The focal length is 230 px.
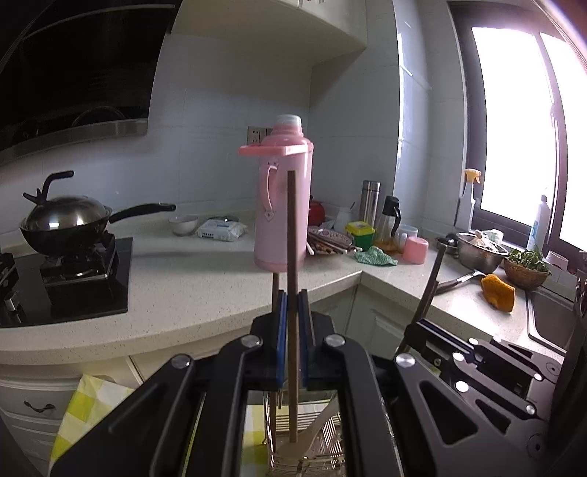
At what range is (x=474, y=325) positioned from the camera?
33.6 centimetres

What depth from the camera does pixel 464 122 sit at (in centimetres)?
68.0

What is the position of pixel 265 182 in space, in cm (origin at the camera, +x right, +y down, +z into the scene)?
(-5.8, -12.4, 46.2)

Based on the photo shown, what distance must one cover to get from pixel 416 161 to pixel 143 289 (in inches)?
39.68

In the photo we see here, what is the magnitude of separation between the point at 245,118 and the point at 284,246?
0.645 m

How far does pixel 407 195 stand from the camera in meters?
0.800

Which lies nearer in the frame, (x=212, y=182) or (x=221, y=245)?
(x=221, y=245)

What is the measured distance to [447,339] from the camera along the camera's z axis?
4.43 inches

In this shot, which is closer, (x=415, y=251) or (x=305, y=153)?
(x=305, y=153)

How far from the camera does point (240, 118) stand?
83.2 cm

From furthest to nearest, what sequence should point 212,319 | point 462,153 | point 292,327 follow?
point 462,153 → point 212,319 → point 292,327

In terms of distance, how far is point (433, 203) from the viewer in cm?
89.7

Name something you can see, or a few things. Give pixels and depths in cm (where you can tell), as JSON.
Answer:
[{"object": "brown chopstick", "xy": [292, 279], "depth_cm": 12.2}, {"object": "wok lid", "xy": [66, 217]}, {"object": "thermos", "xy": [284, 206]}, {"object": "countertop", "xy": [206, 286], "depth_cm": 45.2}]

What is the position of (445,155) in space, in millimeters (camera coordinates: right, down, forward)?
(694, -393, 800)

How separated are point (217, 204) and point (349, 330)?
2.312ft

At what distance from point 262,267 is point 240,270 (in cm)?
5.4

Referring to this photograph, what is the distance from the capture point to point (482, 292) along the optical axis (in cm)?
45.6

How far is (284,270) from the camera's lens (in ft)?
1.777
